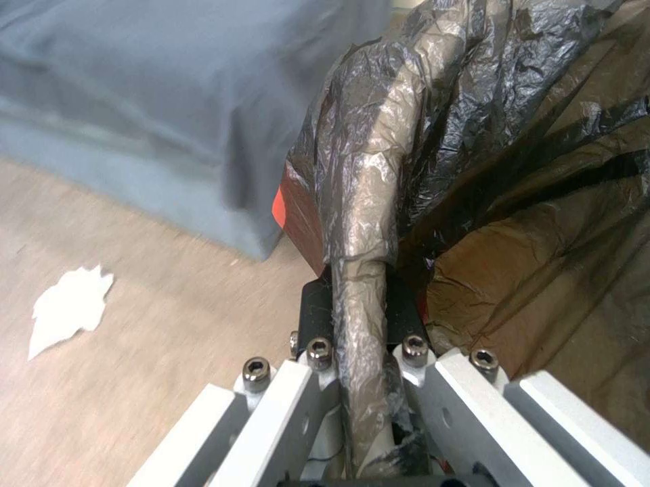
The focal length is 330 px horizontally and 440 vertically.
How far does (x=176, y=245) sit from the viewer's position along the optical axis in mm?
634

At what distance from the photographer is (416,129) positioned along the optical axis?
0.124 metres

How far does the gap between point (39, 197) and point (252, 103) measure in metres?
0.667

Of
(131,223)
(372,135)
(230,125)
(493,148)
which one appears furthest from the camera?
(131,223)

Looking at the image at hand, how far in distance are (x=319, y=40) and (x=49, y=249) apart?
0.620 meters

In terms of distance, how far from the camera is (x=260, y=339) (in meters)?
0.523

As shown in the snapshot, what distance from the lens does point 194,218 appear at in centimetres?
59.9

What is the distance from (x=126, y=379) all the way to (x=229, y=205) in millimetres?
287

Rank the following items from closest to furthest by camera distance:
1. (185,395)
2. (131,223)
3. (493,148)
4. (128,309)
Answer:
(493,148) → (185,395) → (128,309) → (131,223)

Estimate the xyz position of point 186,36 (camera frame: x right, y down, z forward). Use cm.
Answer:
(-16.0, -18.3, 38.3)

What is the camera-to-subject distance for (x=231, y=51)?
0.363 meters

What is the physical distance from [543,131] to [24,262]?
857 mm

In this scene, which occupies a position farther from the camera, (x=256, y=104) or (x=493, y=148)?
(x=256, y=104)

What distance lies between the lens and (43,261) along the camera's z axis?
0.646m

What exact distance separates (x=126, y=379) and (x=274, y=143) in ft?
1.212

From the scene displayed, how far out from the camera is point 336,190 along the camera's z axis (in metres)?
0.125

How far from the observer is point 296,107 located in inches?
15.99

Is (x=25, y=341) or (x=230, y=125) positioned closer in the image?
(x=230, y=125)

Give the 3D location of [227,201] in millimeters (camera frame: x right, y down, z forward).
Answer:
(-122, -43, 419)

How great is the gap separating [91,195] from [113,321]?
27.5 centimetres

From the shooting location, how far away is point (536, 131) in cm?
16.2

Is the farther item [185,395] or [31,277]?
[31,277]

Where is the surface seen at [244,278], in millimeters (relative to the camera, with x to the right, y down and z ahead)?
(-141, 41, 583)
